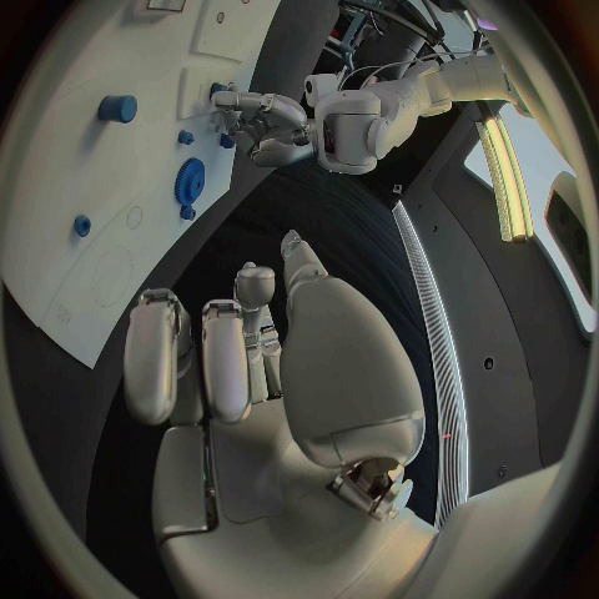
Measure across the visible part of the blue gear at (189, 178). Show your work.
Real span ≈ 5.5 cm
Opposite edges: (189, 160), (189, 205)
Span in pixels = 205 - 160 = 45 px
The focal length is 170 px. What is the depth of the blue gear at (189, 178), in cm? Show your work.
Distance = focal length · real span / span in pixels = 170 · 5.5 / 45 = 20.8 cm
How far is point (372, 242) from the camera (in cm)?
141.1
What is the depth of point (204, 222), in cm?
33.0
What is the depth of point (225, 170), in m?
0.298
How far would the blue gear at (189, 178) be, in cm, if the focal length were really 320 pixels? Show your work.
Distance = focal length · real span / span in pixels = 320 · 5.5 / 45 = 39.1 cm
